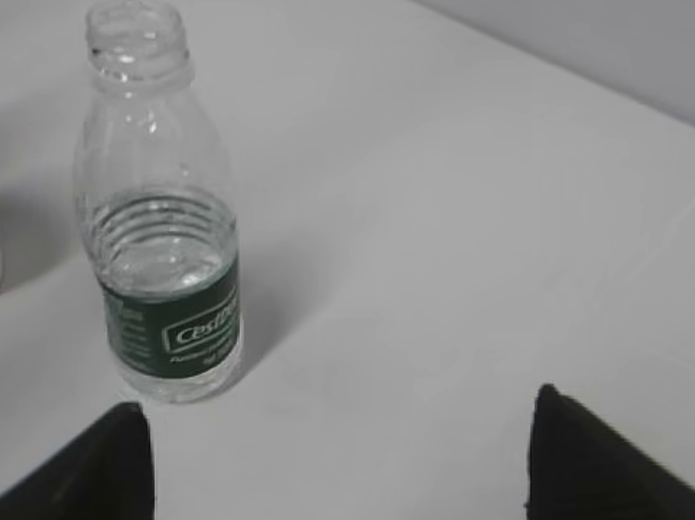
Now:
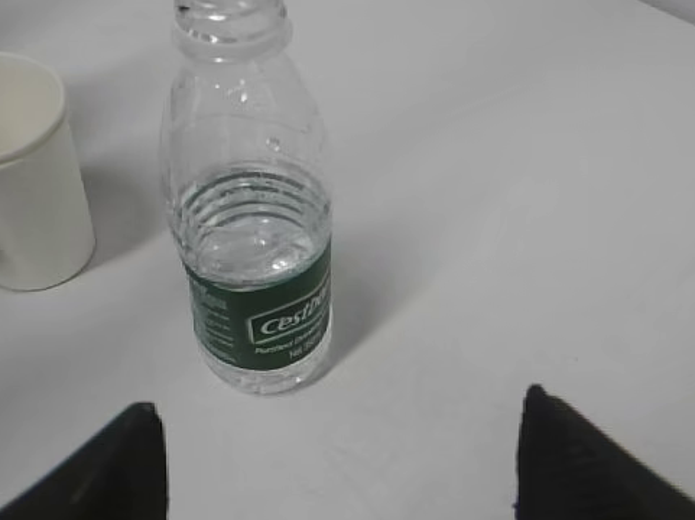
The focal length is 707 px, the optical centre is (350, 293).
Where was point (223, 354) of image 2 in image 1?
[139, 365]
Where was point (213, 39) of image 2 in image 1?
[123, 77]
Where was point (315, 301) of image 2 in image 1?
[226, 311]
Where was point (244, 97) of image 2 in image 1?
[153, 128]
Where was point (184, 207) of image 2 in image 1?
[97, 227]
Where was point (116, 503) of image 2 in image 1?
on the gripper
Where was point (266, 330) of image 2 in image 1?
[181, 339]
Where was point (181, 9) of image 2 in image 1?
[94, 51]
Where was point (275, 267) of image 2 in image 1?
[186, 282]
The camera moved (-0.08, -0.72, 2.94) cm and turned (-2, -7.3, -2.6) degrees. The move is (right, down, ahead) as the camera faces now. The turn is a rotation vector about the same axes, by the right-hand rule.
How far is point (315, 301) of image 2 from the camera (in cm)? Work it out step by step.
In image 1: (226, 311)
Lens distortion: small
With the camera's turn undone = (226, 311) rotated by (2, 7.3, 2.6) degrees = (317, 283)
Shift in y = 283 - 301 = -18 px
Pixels from centre = 283 - 293 = -10 px
Depth = (focal length * move down - pixels from centre * move ahead) / shift = (707 * (-0.72) - (-10) * 2.94) / (-18) = (-509.04 - (-29.4)) / (-18) = -479.64 / (-18) = 26.6 cm
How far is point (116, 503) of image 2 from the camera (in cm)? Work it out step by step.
In image 1: it moves with the camera, so can't triangulate
Depth ≈ 9.4 cm
